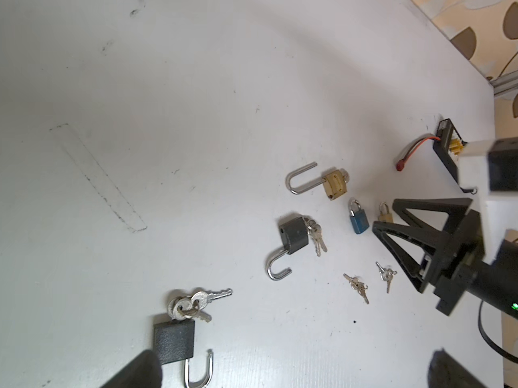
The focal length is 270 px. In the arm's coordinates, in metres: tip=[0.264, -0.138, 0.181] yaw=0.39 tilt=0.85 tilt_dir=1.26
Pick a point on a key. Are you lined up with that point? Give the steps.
Key: at (202, 298)
Going straight down, the gripper lands at: (176, 305)
Offset right in the image ≈ 0.023 m
Offset up in the image ≈ 0.003 m
Image right, in the arm's axes = (cos(yaw), sin(yaw)) = (cos(0.39), sin(0.39)) = (0.925, 0.380)
Image up, in the arm's axes = (-sin(yaw), cos(yaw)) = (-0.380, 0.925)
Move = offset right · image right + offset up · image up = 0.023 · (0.925, 0.380) + 0.003 · (-0.380, 0.925) = (0.020, 0.012) m
Goal = tip + move = (0.264, -0.138) + (0.020, 0.012) = (0.284, -0.126) m
Distance to move = √(0.020² + 0.012²) = 0.023 m
Lined up (within 0.02 m)? 0.023 ≥ 0.02, so no
